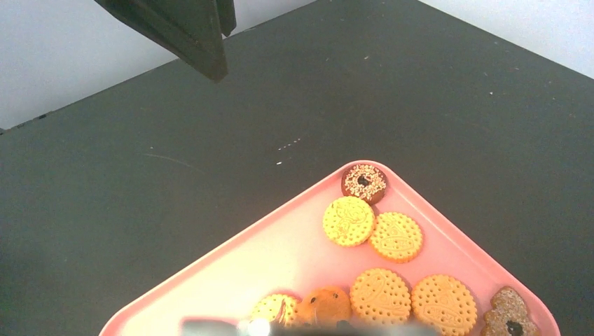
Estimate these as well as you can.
The point at <286, 186> vs the point at <395, 249>: is the first one farther from the camera?
1) No 2) Yes
-> 2)
The point at <401, 158> vs the point at <360, 254>: is the first one farther from the camera?
1) No 2) Yes
-> 2)
Compute the depth of the point at <271, 208> in camera coordinates.
1) 59 centimeters 2) 31 centimeters 3) 16 centimeters
-> 2)
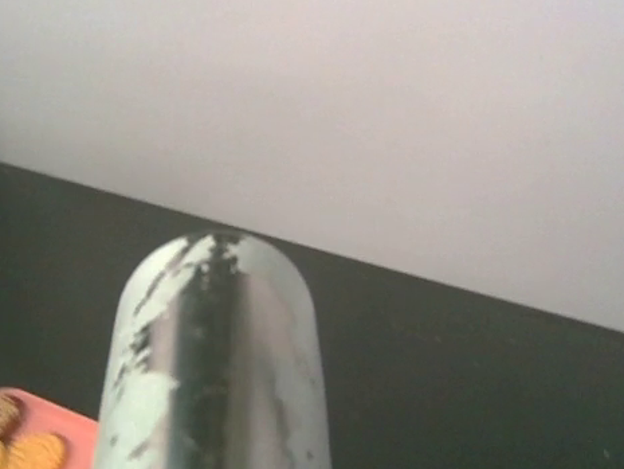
The point at <528, 77> vs the point at <321, 168>: is the first one farther from the camera?
1) No 2) Yes
-> 1)
The point at <7, 63> vs the point at <78, 278>: is the first one farther from the camera?
1) No 2) Yes
-> 2)
Compute the depth of the point at <181, 20> in camera coordinates.
1) 31 centimeters 2) 65 centimeters
-> 2)
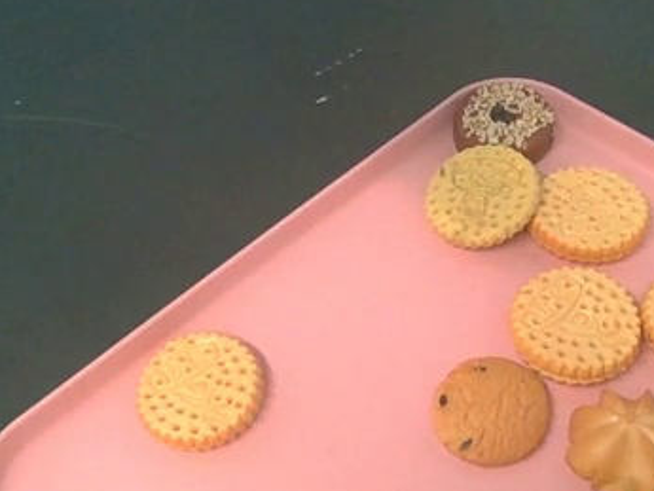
The point at <10, 374> vs the point at <279, 107>: is the first one farther from the camera?
1) Yes 2) No
-> 2)
The point at <74, 181> vs the point at <181, 366>: is the first one farther from the camera?
1) No 2) Yes
-> 2)
Compute the depth of the point at <444, 249> in camera coordinates.
1) 268 centimeters 2) 135 centimeters 3) 34 centimeters 4) 68 centimeters
-> 3)
